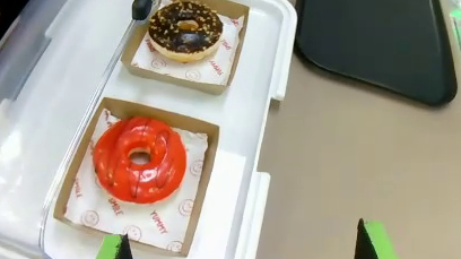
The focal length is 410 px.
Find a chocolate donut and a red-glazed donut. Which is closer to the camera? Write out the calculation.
Chocolate donut: at (185, 28), depth: about 49.8 cm
Red-glazed donut: at (148, 182), depth: about 37.9 cm
Depths: 37.9 < 49.8
Closer: red-glazed donut
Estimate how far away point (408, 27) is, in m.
0.611
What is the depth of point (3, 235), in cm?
21.6
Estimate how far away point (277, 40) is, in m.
0.532
